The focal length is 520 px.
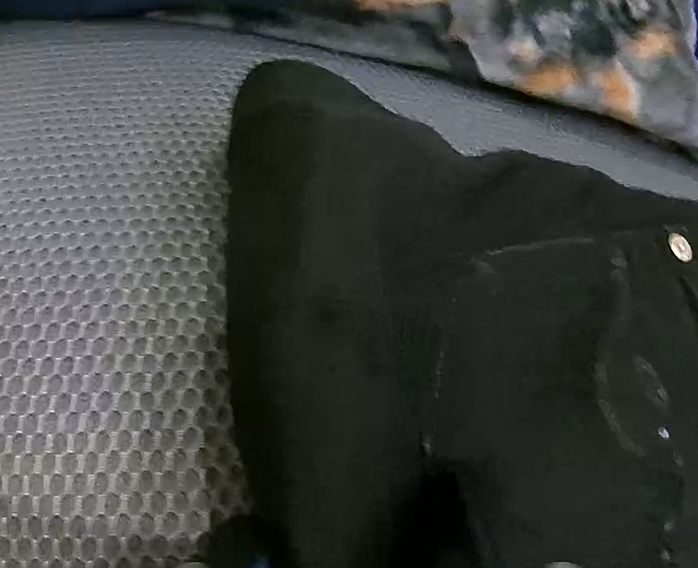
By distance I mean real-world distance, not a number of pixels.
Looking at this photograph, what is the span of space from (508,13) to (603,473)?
0.208 m

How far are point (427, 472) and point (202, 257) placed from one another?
0.090 meters

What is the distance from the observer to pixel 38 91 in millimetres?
174

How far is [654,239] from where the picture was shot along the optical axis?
16.4 cm

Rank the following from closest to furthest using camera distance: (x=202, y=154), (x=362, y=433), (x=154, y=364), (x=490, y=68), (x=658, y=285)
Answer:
(x=362, y=433) < (x=154, y=364) < (x=658, y=285) < (x=202, y=154) < (x=490, y=68)

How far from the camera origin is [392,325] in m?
0.117

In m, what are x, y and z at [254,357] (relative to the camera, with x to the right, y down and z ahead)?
(-0.020, 0.015, 0.105)

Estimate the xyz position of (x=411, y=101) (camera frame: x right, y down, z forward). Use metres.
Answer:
(0.029, -0.086, 0.232)

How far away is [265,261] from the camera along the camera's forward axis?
11.4 cm

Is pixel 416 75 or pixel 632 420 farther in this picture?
pixel 416 75

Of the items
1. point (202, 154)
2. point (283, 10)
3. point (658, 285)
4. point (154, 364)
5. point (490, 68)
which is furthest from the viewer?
point (490, 68)

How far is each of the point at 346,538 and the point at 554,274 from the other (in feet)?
0.322

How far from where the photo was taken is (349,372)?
0.104 m

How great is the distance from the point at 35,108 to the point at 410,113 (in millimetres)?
160

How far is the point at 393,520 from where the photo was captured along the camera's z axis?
0.094 metres

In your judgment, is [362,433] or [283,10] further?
[283,10]

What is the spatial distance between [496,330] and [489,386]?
1.6 centimetres

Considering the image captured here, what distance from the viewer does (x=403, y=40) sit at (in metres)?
0.231

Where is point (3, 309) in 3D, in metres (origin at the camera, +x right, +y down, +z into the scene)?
(-0.097, 0.004, 0.123)

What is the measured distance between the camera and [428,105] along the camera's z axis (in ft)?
0.773

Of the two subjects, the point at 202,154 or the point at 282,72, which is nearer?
the point at 282,72

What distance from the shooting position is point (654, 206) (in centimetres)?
17.3

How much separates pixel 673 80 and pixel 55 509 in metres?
0.336
